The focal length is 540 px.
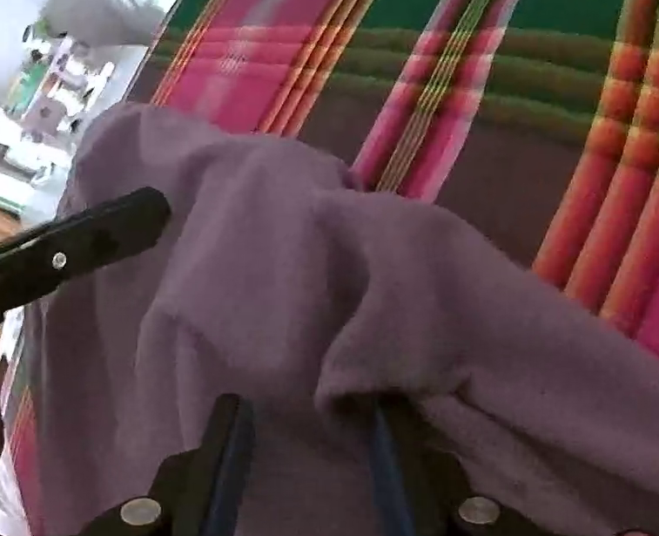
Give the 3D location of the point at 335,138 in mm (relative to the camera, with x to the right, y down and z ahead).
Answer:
(2, -43, 174)

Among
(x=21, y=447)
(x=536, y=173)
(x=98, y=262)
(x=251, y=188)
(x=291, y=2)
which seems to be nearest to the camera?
(x=536, y=173)

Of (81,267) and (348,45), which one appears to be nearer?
(81,267)

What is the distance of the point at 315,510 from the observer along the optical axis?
114 millimetres

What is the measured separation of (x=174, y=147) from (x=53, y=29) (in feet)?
3.787

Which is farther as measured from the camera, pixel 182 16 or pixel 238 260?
pixel 182 16

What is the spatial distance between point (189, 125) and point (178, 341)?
4.03 inches

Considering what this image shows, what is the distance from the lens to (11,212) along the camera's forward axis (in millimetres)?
979

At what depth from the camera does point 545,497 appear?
8.9 cm

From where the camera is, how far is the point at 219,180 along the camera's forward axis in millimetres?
161

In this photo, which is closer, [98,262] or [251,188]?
[251,188]

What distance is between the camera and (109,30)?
112.7 centimetres

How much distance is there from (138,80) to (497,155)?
29.8 cm

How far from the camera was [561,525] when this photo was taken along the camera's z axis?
85mm

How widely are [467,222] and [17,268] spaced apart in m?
0.138

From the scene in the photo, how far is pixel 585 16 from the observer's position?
0.394 feet

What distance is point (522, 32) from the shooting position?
5.26 inches

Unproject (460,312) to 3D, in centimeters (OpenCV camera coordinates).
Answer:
(2.7, 0.9, 10.7)

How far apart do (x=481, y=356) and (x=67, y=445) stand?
0.157 m

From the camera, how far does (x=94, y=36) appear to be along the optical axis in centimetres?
111.1

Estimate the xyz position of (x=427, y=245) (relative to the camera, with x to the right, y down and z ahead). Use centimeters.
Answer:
(2.1, -0.5, 11.2)

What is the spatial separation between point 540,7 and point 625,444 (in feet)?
0.386

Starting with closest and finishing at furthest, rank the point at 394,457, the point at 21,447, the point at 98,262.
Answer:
the point at 394,457
the point at 98,262
the point at 21,447
